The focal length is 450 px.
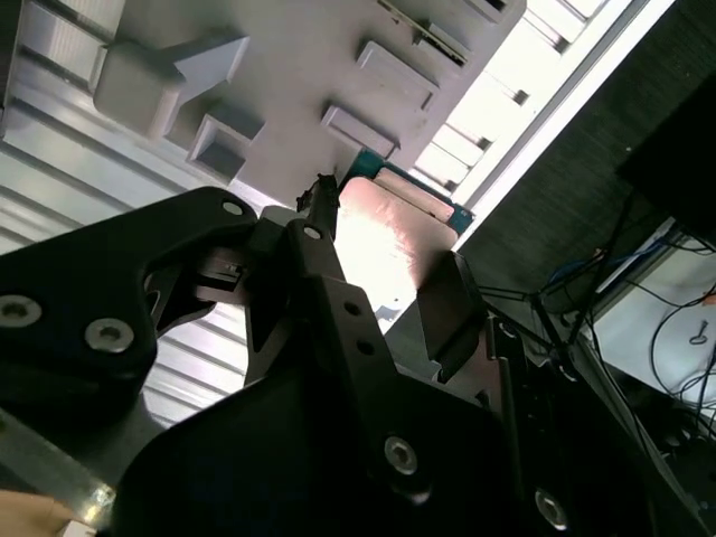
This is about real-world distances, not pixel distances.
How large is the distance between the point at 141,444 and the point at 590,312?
142.4 centimetres

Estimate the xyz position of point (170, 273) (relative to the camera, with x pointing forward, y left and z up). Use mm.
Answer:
(95, 40, -2)

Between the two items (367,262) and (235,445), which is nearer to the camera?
(235,445)

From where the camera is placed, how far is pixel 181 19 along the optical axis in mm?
285

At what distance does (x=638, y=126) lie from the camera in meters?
1.143

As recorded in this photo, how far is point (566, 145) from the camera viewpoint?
1.174 meters

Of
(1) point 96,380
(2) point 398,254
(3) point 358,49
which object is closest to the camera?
(1) point 96,380

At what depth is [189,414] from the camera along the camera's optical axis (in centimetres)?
49.7

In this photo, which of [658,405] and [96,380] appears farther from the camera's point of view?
[658,405]

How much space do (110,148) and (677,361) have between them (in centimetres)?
165.0

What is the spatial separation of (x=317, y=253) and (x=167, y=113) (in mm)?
120

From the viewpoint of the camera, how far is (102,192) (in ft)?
1.176

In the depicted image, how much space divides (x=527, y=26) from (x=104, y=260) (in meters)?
0.304

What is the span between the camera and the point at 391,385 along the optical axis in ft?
0.247

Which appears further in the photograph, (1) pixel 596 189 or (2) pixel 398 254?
(1) pixel 596 189

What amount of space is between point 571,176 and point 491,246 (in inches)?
11.56

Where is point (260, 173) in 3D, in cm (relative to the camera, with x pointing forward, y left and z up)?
(34.0, 7.4, 7.0)

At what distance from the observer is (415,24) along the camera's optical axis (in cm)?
26.3

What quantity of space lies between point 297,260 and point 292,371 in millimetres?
28

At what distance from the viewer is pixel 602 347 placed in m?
1.356

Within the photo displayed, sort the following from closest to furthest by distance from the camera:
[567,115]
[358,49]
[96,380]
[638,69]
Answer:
[96,380]
[358,49]
[567,115]
[638,69]

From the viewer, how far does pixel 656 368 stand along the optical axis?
1406mm

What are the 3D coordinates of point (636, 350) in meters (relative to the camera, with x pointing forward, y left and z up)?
(1.362, -0.867, -0.266)
